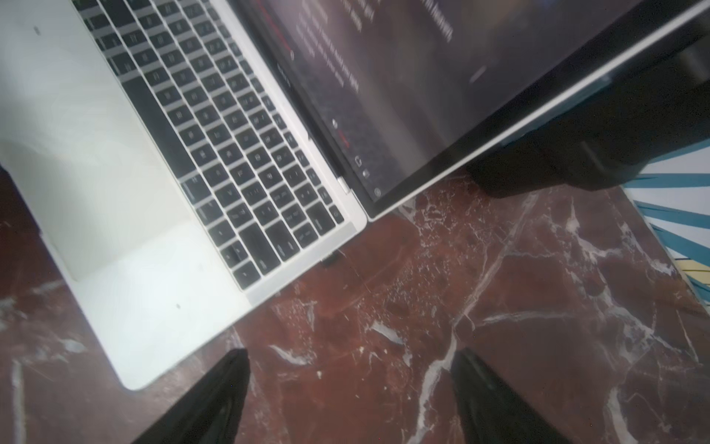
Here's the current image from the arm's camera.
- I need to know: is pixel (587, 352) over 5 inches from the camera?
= yes
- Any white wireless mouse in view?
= no
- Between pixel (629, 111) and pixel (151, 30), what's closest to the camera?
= pixel (629, 111)
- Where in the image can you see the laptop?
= (114, 153)
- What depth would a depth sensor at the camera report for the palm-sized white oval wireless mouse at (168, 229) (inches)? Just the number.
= not visible
